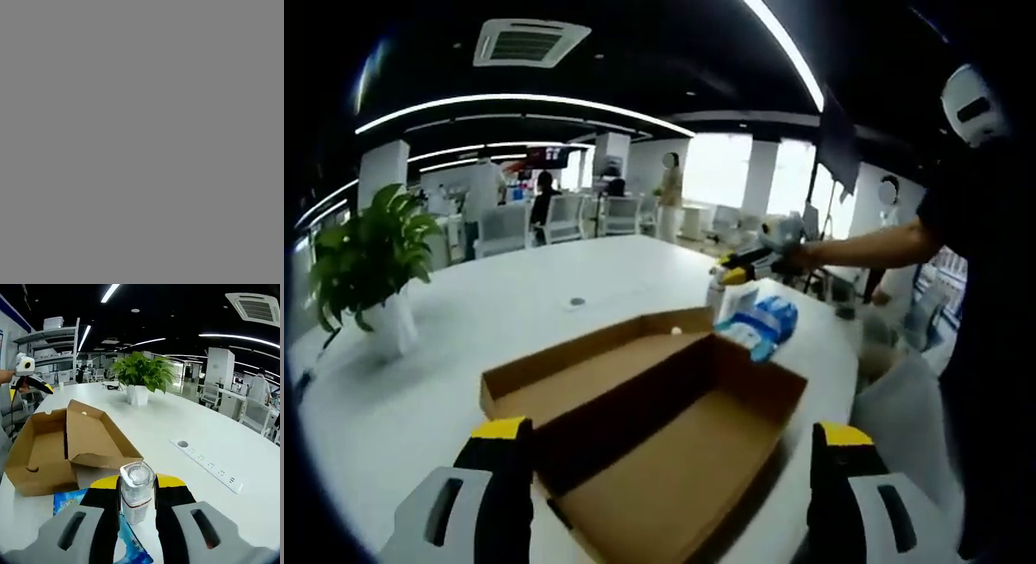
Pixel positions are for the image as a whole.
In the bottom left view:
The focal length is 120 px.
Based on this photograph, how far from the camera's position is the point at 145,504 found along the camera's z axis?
10.9 centimetres

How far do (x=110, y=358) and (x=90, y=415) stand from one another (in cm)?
666.0

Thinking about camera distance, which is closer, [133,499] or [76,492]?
[133,499]

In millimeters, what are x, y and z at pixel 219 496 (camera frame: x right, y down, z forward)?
(190, 173, 209)

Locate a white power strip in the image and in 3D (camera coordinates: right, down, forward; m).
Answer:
[207, 463], at (0.202, 0.120, 0.316)

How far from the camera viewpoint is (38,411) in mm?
580

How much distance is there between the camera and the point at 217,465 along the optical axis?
1.007 feet

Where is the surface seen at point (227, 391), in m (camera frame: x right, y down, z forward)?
(2.412, -0.897, 2.692)

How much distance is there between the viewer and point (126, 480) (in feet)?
0.319

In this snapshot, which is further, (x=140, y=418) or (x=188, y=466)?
(x=140, y=418)

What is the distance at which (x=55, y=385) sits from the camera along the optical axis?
1.805 metres

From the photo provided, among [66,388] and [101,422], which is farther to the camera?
[66,388]

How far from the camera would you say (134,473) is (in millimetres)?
104

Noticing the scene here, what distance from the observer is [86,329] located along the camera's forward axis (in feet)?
10.549

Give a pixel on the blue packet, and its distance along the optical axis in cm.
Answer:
(70, 501), 15.6 cm

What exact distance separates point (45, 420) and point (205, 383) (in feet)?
11.348

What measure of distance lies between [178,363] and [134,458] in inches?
263.66

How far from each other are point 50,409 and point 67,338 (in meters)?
3.251

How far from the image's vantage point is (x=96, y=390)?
1132 millimetres
